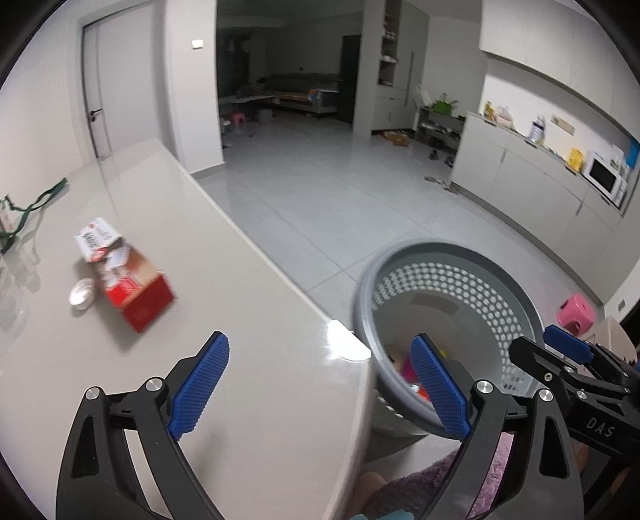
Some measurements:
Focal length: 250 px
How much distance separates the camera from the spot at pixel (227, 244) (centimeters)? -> 26.0 centimeters.
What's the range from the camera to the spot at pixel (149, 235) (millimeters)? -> 266 millimeters.
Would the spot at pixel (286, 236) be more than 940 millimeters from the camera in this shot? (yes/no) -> Yes.
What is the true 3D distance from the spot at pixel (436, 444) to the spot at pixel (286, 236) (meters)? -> 1.316 meters.
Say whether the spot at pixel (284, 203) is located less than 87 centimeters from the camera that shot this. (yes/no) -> No.
